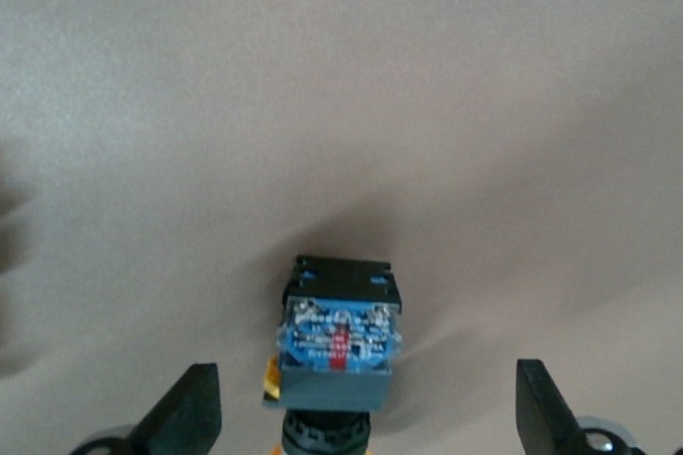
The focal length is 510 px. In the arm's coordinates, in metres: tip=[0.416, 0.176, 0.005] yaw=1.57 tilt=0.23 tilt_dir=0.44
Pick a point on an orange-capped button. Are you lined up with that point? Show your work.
Orange-capped button: at (334, 333)
Going straight down, the gripper lands at: (370, 372)
Error right in the image ≈ -0.010 m
Error up in the image ≈ 0.020 m
Image right, in the arm's axes = (cos(yaw), sin(yaw)) = (cos(1.57), sin(1.57)) = (0.001, 1.000)
Image up, in the arm's axes = (-sin(yaw), cos(yaw)) = (-1.000, 0.001)
Move = error right * image right + error up * image up = -0.010 * (0.001, 1.000) + 0.020 * (-1.000, 0.001) = (-0.020, -0.010) m
Target = tip + move = (0.416, 0.176) + (-0.020, -0.010) = (0.396, 0.166) m
Length of the move = sqrt((-0.020)^2 + (-0.010)^2) = 0.022 m
Lined up (within 0.02 m)? 0.022 >= 0.02, so no
